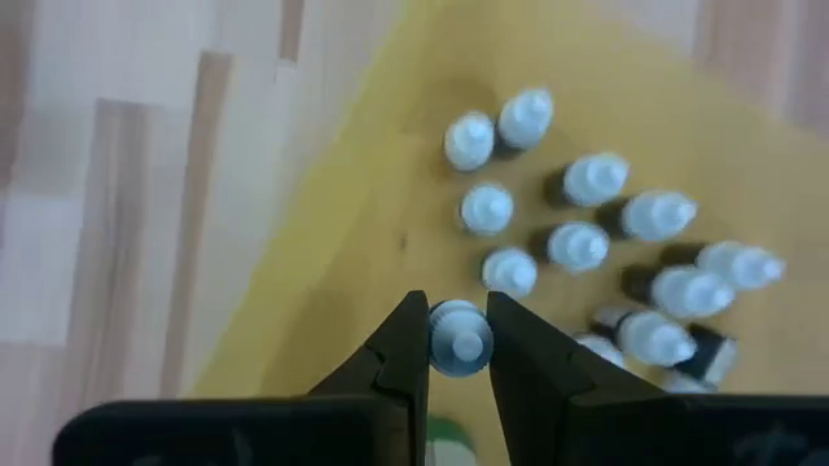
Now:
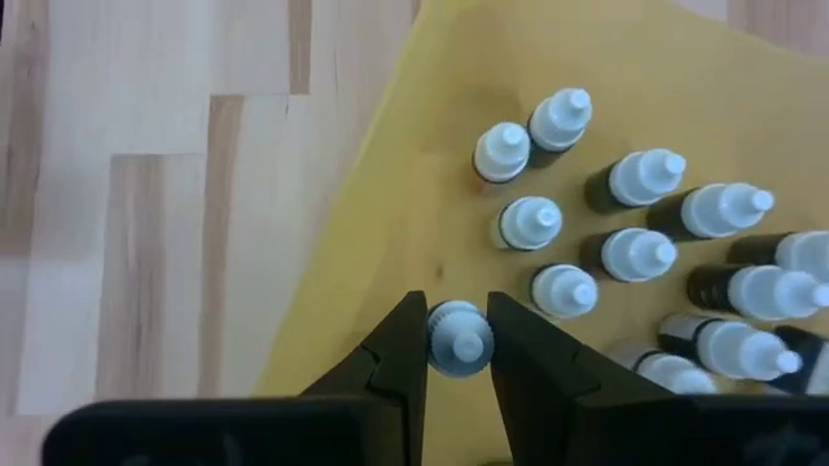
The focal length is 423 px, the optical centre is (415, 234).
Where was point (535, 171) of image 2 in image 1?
[499, 162]
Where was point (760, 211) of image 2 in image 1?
[684, 221]
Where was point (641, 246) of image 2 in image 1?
[580, 240]
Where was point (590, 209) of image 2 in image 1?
[544, 201]
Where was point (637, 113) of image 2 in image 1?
[600, 118]
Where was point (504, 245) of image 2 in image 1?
[463, 227]
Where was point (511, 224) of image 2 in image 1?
[470, 210]
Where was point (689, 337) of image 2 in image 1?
[614, 324]
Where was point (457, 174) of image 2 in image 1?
[429, 155]
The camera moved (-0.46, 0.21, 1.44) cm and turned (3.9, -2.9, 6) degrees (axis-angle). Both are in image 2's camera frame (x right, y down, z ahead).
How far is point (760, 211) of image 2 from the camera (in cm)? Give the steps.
Same point in image 1: (684, 221)
Lens distortion: small
With the camera's turn undone = (684, 221) rotated by (-3.9, 2.9, -6) degrees = (713, 220)
Parallax in x = 713 − 760 = -47 px
Pixels from centre = 713 − 415 = 298 px
Depth = (focal length × move right − pixels from centre × move ahead) / parallax = (423 × (-0.46) − 298 × 1.44) / (-47) = (-194.58 − 429.12) / (-47) = -623.7 / (-47) = 13.3 cm
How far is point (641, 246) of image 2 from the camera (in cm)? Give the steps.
Same point in image 1: (580, 240)
Lens distortion: small
With the camera's turn undone = (580, 240) rotated by (-3.9, 2.9, -6) degrees = (607, 250)
Parallax in x = 607 − 641 = -34 px
Pixels from centre = 607 − 415 = 192 px
Depth = (focal length × move right − pixels from centre × move ahead) / parallax = (423 × (-0.46) − 192 × 1.44) / (-34) = (-194.58 − 276.48) / (-34) = -471.06 / (-34) = 13.9 cm
